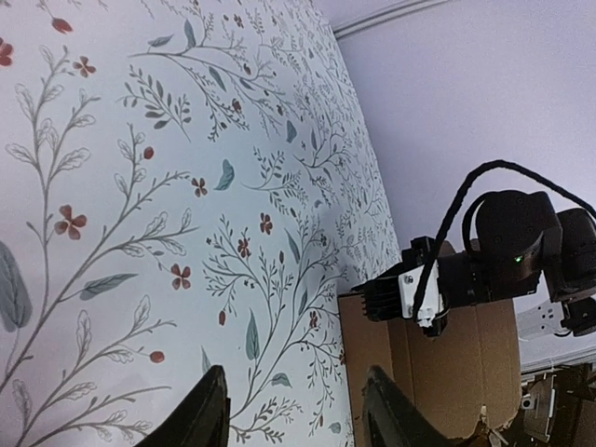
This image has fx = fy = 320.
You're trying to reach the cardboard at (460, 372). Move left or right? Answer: right
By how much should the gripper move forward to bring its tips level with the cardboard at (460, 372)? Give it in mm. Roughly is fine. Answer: ~144 millimeters
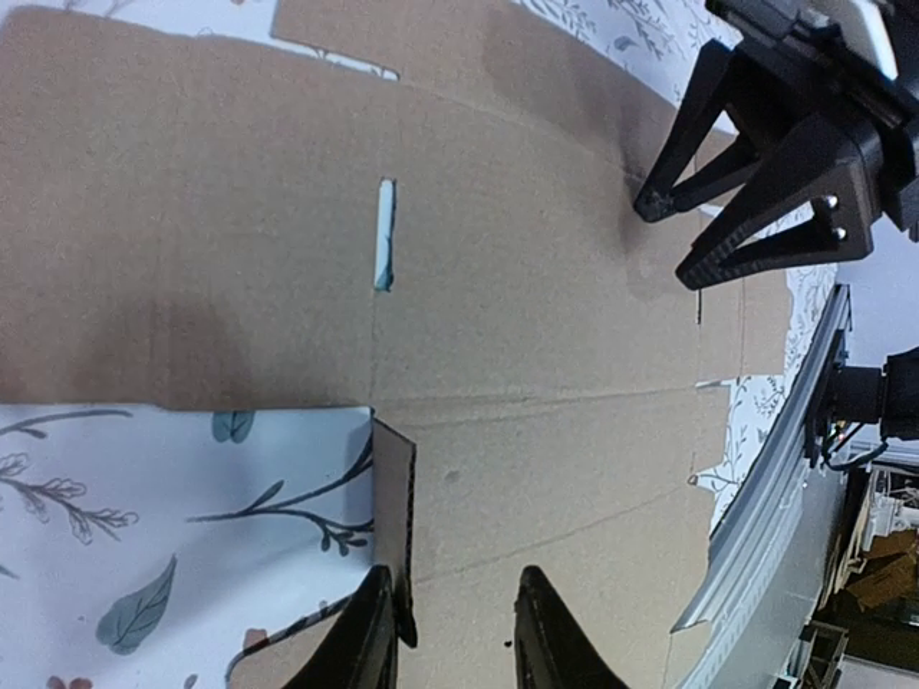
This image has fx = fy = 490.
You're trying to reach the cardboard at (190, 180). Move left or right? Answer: left
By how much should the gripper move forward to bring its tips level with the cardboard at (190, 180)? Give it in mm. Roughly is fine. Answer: ~39 millimeters
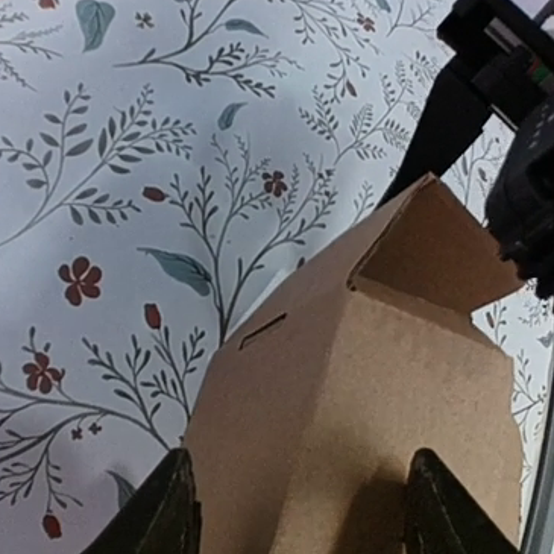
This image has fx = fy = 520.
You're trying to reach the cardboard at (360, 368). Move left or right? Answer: right
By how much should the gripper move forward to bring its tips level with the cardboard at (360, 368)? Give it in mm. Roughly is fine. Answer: ~20 millimeters
